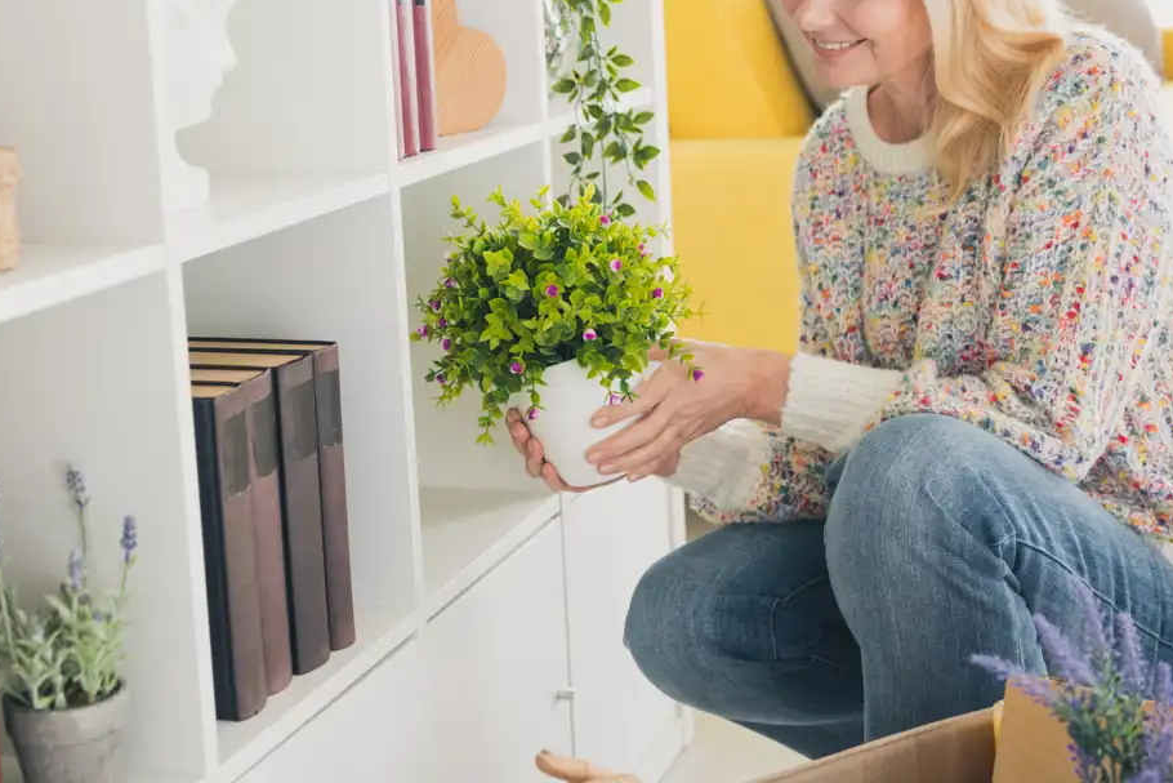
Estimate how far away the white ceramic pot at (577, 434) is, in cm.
147.9
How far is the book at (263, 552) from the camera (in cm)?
126.2
